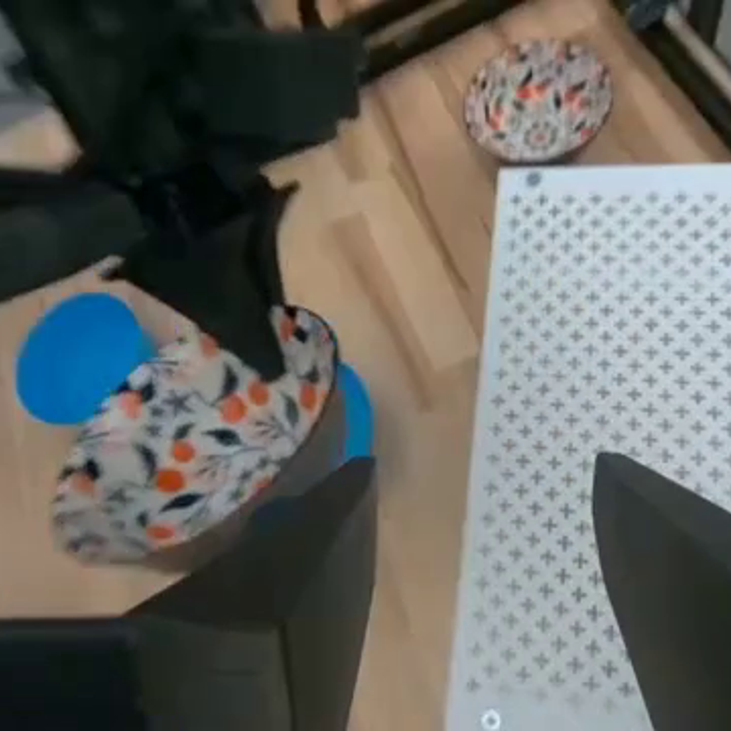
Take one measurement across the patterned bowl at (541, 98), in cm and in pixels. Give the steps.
True size ≈ 12.0 cm
Edge pixels: (466, 100), (612, 100)
Size in pixels = 612 - 466 = 146 px
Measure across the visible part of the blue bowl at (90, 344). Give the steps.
True size ≈ 11.7 cm
Edge pixels: (26, 408), (126, 307)
Size in pixels = sqrt((126 - 26)^2 + (408 - 307)^2) = 142 px
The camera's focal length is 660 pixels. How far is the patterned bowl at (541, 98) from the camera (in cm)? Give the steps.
Distance = focal length * true size / size in pixels = 660 * 12.0 / 146 = 54.2 cm
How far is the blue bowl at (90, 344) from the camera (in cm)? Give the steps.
Distance = focal length * true size / size in pixels = 660 * 11.7 / 142 = 54.4 cm
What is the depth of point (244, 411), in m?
0.29
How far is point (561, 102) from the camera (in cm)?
56.2
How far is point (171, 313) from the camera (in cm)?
60.0
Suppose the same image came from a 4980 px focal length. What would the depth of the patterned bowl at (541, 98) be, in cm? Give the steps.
Distance = focal length * true size / size in pixels = 4980 * 12.0 / 146 = 409.3 cm
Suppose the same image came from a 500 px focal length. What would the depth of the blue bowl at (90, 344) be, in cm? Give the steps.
Distance = focal length * true size / size in pixels = 500 * 11.7 / 142 = 41.2 cm
